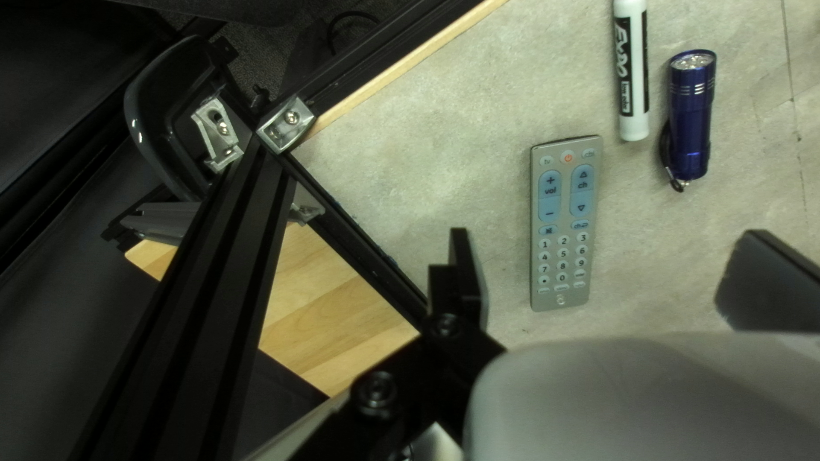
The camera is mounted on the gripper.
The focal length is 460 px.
What's the actual width across the remote located at (565, 223)?
1) 1.9 inches
2) 1.3 inches
1) 1.9 inches
How far is the remote located at (565, 223) to the blue flashlight located at (690, 116)?
1) 4.1 inches
2) 7.9 inches
1) 4.1 inches
